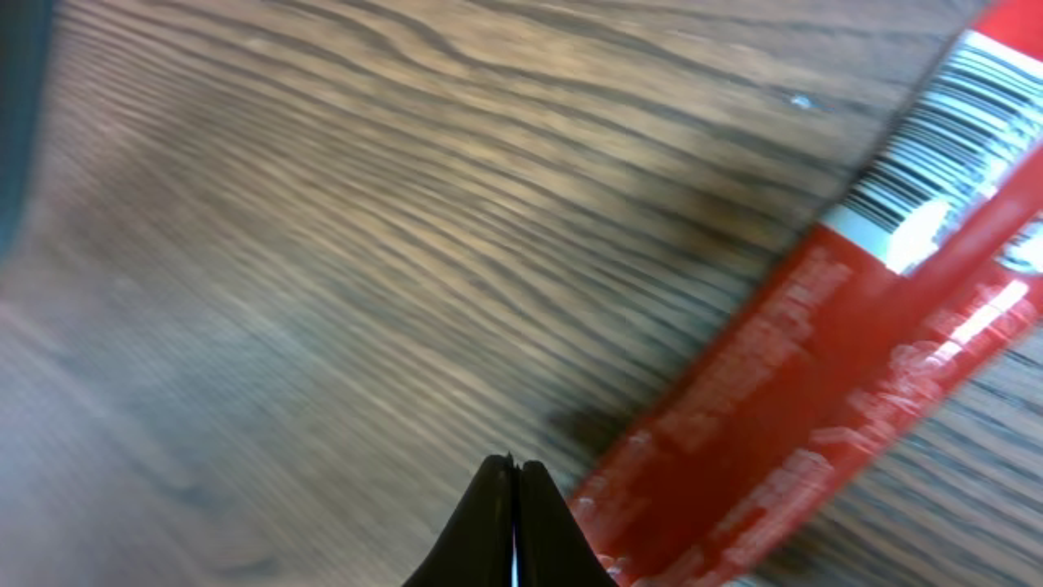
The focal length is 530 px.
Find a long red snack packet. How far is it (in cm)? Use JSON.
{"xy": [918, 227], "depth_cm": 7.4}
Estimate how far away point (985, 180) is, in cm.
7.1
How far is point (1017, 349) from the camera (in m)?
0.078
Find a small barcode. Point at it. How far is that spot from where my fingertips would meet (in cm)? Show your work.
Where the fingertips would meet: pixel (515, 485), depth ~ 9.5 cm
Small barcode: pixel (968, 131), depth ~ 7.2 cm
Forward = object depth - fingertip depth = 7.2 - 9.5 = -2.3 cm
Right of the fingertips ~ 6.2 cm
Down from the fingertips ~ -5.7 cm
Distance = sqrt(forward**2 + right**2 + down**2) = sqrt((-2.3)**2 + 6.2**2 + (-5.7)**2) = 8.7 cm
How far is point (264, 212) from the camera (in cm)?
15.3
